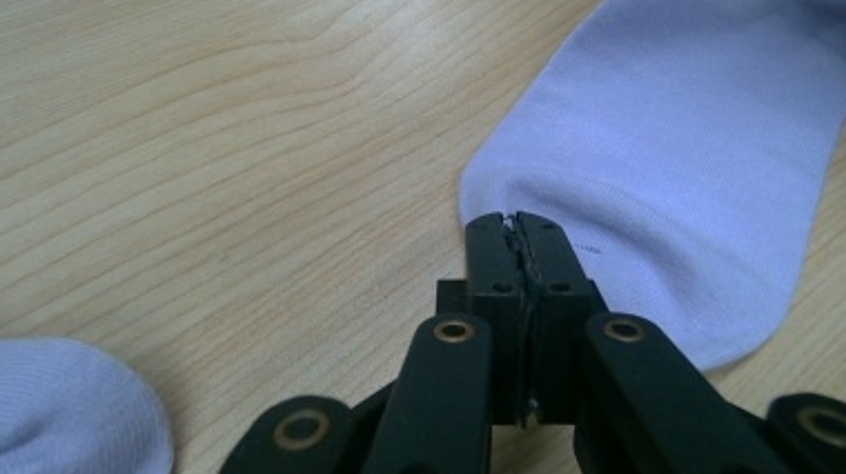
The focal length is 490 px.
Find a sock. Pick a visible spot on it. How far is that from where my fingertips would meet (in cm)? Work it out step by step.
Where the fingertips would meet: pixel (500, 259), depth ~ 11.4 cm
Sock: pixel (660, 145), depth ~ 12.4 cm
Ahead = object depth - fingertip depth = 12.4 - 11.4 = 1.0 cm
Right of the fingertips ~ 4.2 cm
Down from the fingertips ~ -2.9 cm
Total distance = sqrt(ahead**2 + right**2 + down**2) = sqrt(1.0**2 + 4.2**2 + (-2.9)**2) = 5.2 cm
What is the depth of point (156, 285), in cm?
11.4
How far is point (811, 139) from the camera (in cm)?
12.8
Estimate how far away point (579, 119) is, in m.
0.131
